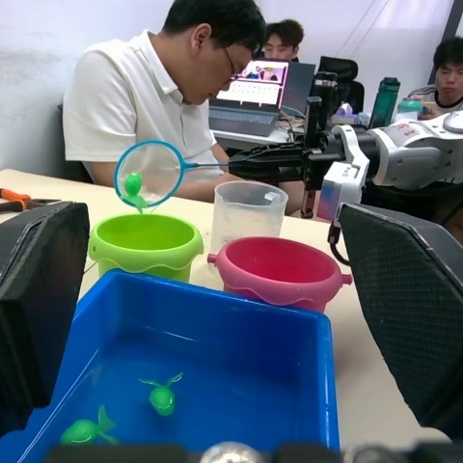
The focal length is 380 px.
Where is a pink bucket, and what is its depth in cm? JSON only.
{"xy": [259, 256], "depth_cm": 39.5}
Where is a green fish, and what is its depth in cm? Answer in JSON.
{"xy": [161, 397], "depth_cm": 27.9}
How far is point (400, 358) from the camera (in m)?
0.07
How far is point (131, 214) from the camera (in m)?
0.43
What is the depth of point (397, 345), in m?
0.07
